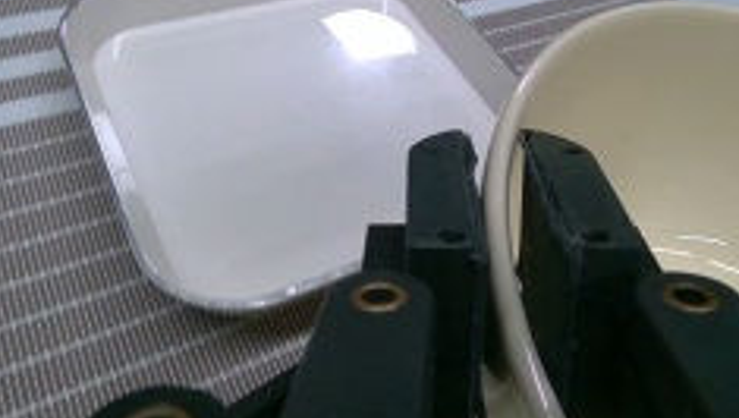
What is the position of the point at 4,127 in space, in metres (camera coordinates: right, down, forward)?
(-0.122, -0.028, 0.238)

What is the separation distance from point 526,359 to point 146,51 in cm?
23.2

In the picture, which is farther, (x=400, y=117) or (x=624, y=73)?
(x=400, y=117)

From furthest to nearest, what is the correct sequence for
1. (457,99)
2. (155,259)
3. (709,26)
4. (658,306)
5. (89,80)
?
(457,99) > (89,80) > (155,259) > (709,26) > (658,306)

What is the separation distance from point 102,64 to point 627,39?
8.06 inches

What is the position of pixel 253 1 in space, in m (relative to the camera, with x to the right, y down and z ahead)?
(-0.050, -0.090, 0.292)

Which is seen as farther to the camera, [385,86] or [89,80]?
[385,86]

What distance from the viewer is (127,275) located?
0.210 meters

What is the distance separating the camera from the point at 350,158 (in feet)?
0.809

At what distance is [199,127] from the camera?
0.246 m

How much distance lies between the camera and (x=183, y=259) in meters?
0.214

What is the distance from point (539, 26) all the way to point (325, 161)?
137 mm

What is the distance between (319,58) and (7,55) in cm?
11.4

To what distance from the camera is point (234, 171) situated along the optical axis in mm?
237

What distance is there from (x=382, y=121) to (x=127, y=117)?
0.091m

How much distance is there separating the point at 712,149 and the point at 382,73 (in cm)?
15.9

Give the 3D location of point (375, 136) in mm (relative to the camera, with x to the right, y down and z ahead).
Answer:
(3, -27, 254)

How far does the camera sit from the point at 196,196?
0.228 meters

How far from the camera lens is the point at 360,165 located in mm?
246

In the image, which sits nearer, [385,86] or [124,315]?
[124,315]

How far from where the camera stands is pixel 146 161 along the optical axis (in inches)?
9.21

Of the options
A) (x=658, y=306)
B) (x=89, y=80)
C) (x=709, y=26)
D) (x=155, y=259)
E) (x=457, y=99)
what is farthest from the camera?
(x=457, y=99)

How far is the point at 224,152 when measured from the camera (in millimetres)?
241
